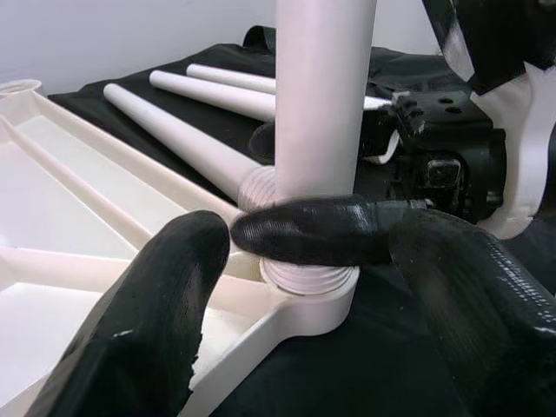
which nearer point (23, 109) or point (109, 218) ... Point (109, 218)
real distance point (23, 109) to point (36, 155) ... 10cm
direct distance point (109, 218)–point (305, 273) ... 16cm
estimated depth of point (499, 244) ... 7cm
